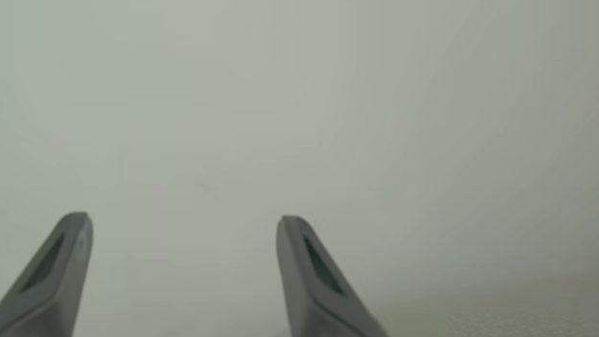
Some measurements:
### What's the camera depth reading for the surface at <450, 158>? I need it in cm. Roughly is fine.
74

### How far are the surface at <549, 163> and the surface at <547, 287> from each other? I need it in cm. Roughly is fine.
34

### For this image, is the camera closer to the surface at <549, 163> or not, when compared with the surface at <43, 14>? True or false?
false

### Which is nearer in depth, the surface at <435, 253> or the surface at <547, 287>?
surface at <547, 287>

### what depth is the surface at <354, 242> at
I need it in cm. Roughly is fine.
73

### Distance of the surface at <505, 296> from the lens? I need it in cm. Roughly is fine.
49

